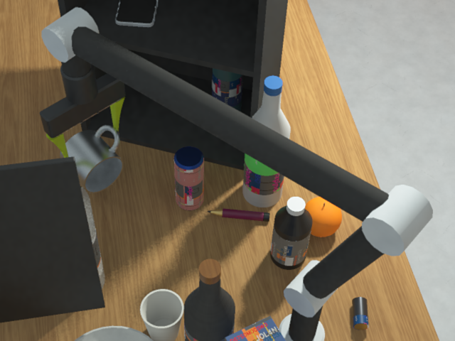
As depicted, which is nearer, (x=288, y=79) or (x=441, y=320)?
(x=288, y=79)

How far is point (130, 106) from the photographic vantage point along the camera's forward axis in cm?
162.3

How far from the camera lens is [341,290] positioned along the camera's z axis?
138.7 cm

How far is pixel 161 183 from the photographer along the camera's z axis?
1519mm

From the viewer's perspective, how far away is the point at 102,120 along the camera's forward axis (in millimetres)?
1597

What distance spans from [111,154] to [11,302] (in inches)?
13.04

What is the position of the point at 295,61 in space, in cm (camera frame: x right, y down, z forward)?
(15.0, -24.1, 173.2)

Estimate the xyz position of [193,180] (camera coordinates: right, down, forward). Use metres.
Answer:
(-0.060, 0.017, 1.404)

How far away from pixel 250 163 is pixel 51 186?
488 mm

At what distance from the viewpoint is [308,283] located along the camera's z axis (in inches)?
44.81

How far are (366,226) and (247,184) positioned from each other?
21.61 inches

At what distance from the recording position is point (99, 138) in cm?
143.2

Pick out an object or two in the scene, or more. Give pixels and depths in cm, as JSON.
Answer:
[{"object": "can", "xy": [189, 177], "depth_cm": 139.6}, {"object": "cup", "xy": [162, 314], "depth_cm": 133.0}]

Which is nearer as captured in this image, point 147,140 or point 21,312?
point 21,312

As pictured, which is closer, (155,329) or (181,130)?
(155,329)

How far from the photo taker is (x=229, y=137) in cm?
102.4

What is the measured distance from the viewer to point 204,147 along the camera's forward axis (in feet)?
5.12

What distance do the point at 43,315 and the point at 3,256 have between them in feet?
0.61
